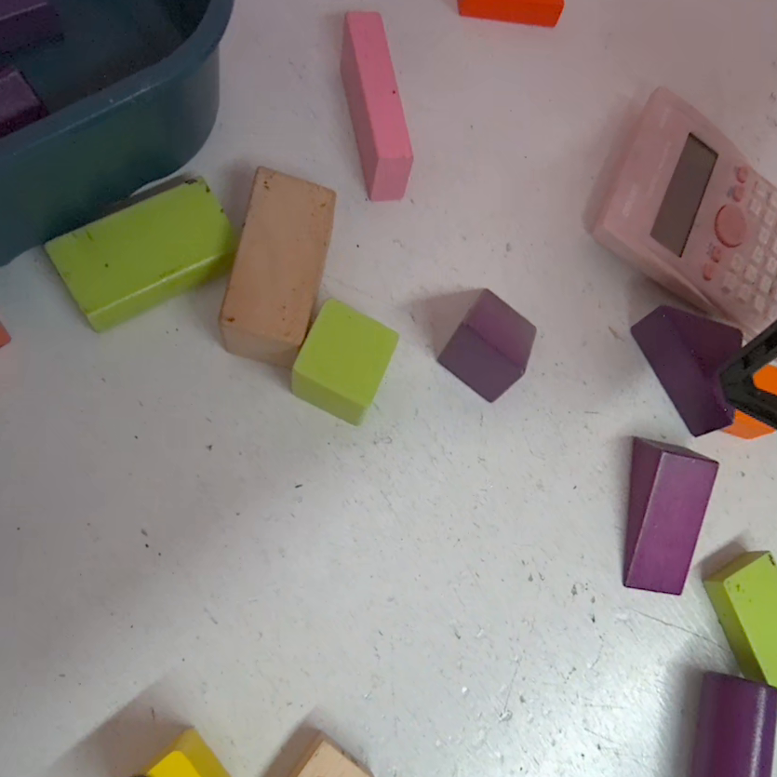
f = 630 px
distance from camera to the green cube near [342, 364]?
0.22 m

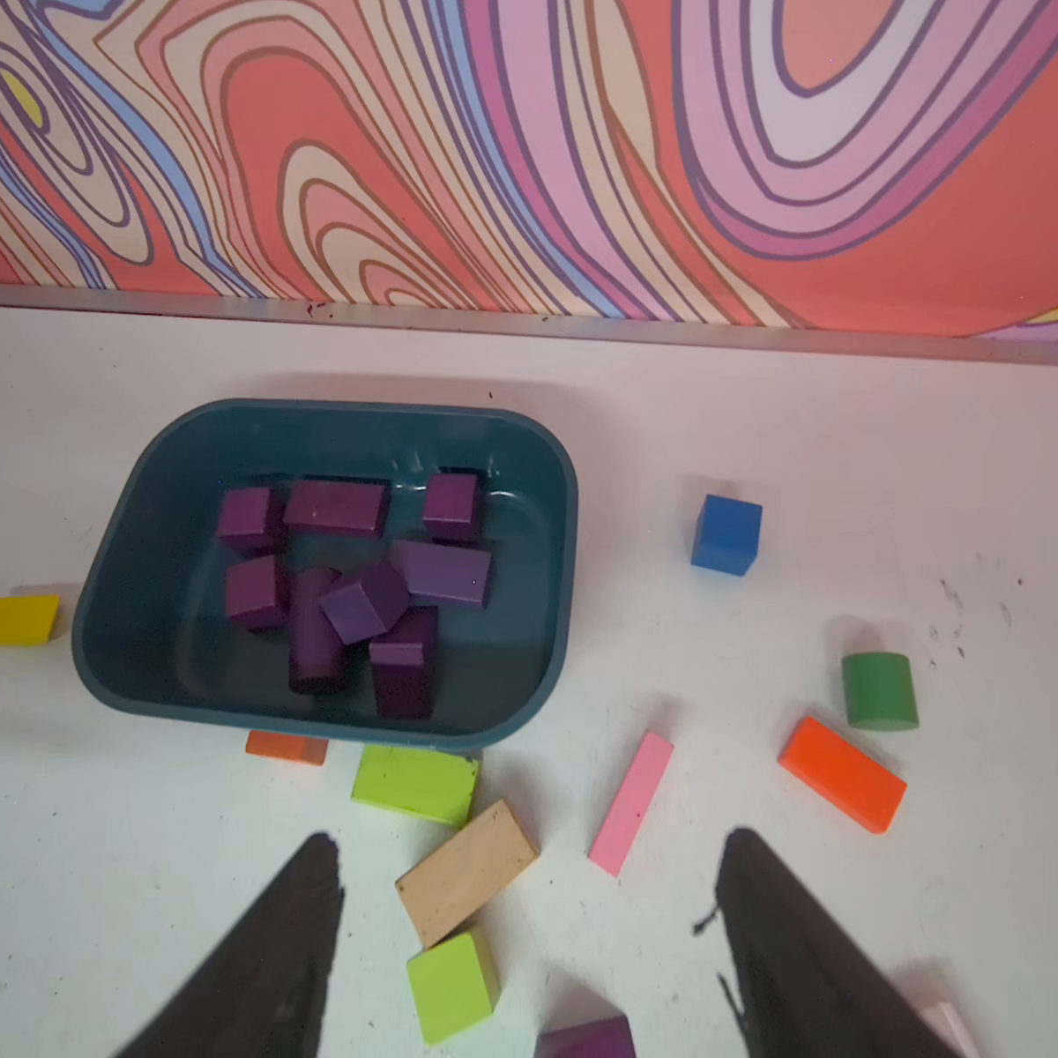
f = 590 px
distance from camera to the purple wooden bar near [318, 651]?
0.32 m

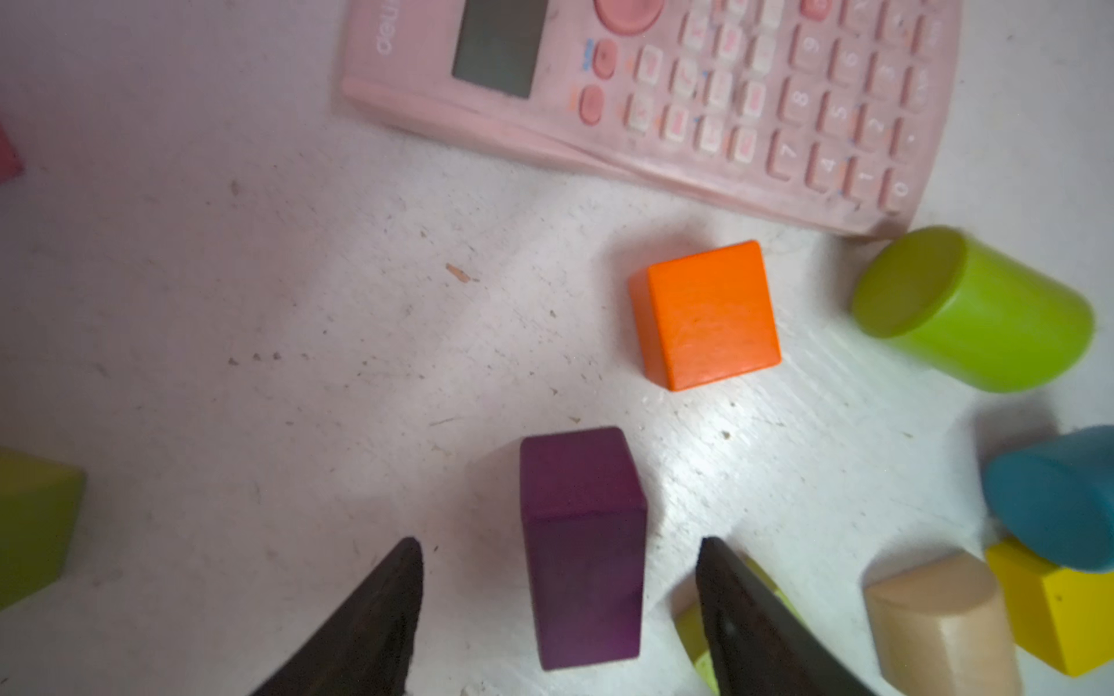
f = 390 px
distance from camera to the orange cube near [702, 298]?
0.09 m

